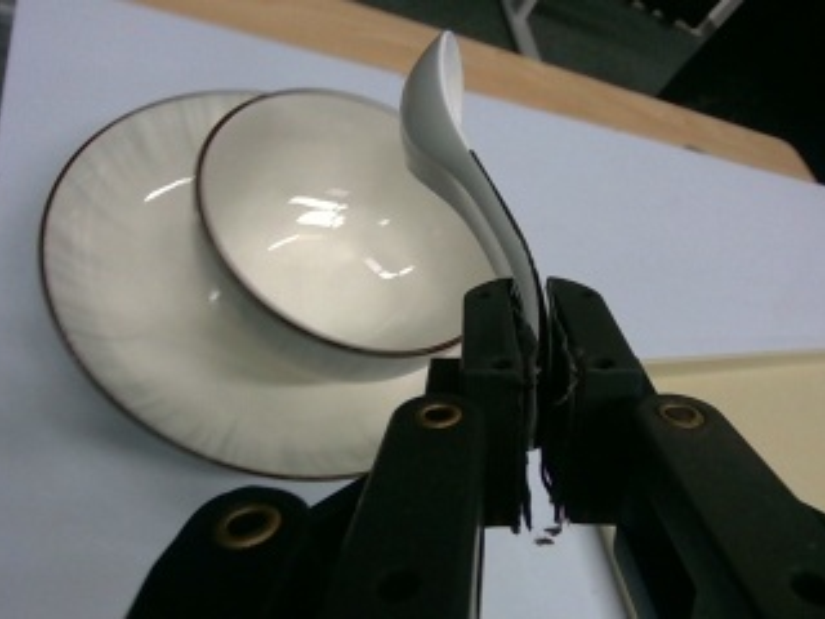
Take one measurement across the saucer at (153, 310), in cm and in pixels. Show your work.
Physical size ≈ 15.6 cm
Edges: (106, 128), (323, 476)
Size in the image = √((323 − 106)² + (476 − 128)²) = 410 px
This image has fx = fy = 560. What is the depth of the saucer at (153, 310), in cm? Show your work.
Depth = focal length × physical size / size in the image = 560 × 15.6 / 410 = 21.3 cm
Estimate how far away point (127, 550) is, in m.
0.175
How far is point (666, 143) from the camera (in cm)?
55.3
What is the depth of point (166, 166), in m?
0.232
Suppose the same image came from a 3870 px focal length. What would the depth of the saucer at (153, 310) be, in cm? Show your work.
Depth = focal length × physical size / size in the image = 3870 × 15.6 / 410 = 147.2 cm
